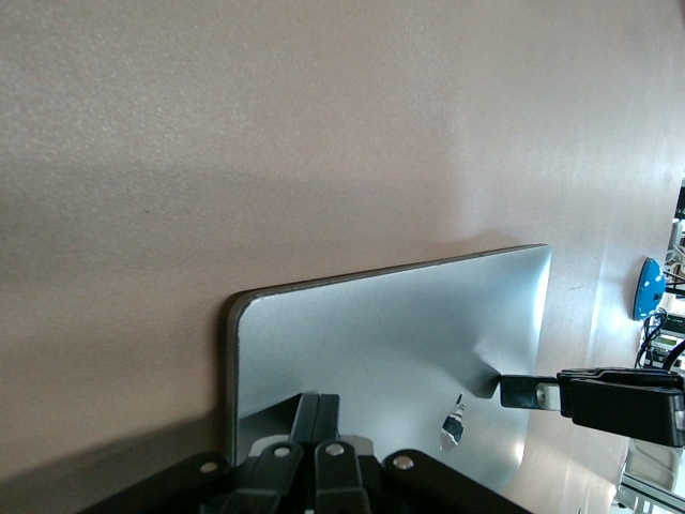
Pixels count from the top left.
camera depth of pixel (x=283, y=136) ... 145 millimetres
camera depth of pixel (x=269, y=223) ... 146 millimetres
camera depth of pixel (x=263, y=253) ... 147 millimetres
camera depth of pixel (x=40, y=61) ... 93 millimetres
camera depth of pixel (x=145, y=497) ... 98 millimetres
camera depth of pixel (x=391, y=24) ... 176 millimetres
